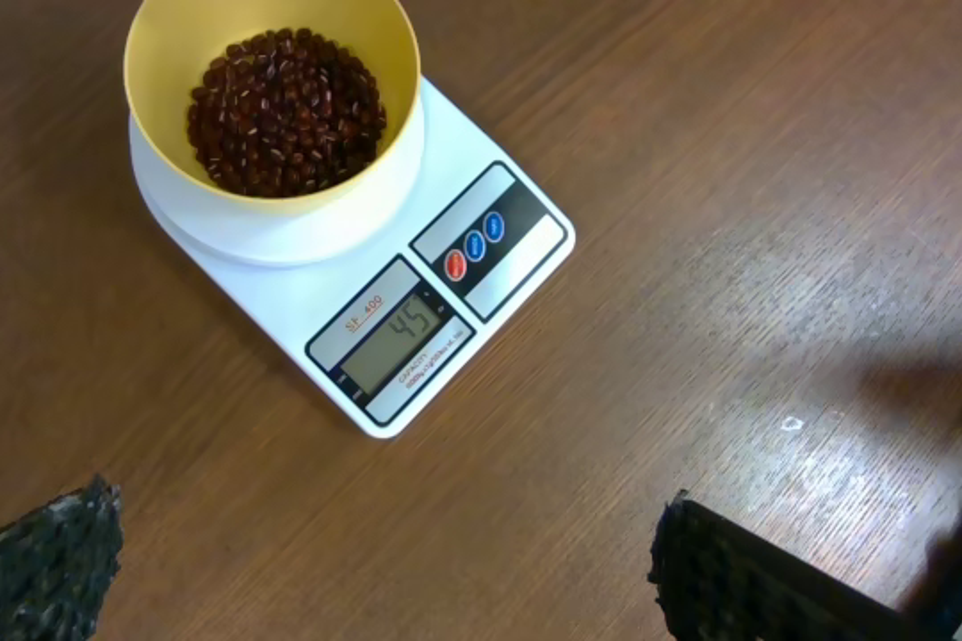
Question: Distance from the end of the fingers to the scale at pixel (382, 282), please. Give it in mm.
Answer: 199

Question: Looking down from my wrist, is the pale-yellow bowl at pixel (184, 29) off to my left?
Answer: Yes.

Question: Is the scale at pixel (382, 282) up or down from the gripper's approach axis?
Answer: down

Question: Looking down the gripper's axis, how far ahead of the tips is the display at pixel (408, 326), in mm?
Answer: 186

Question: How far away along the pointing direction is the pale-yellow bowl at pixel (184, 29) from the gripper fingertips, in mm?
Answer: 214

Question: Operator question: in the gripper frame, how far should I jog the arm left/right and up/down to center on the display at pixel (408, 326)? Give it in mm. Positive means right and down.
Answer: 6, 56

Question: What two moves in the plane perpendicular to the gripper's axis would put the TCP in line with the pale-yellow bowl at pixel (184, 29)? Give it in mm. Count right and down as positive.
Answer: -94, -77

